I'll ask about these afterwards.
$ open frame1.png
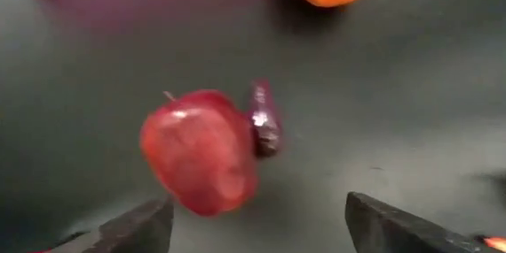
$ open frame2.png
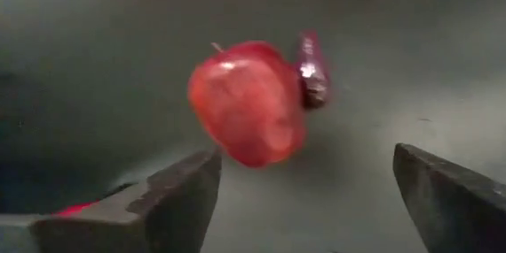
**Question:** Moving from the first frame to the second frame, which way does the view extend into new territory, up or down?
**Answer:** down

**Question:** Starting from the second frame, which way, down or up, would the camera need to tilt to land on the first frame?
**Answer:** up

